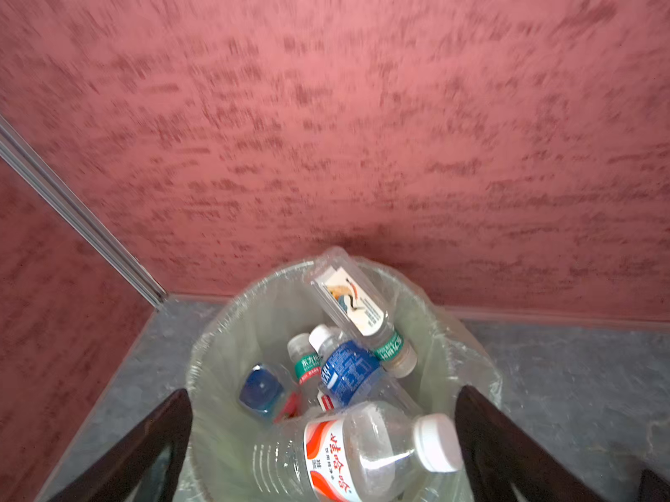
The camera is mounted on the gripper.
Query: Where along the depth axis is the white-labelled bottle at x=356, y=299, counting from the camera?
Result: About 30.9 cm
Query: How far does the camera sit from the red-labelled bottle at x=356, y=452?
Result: About 22.9 cm
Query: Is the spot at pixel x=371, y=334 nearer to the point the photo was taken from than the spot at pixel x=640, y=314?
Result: Yes
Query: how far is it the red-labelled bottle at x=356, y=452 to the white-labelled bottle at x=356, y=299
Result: About 12.8 cm
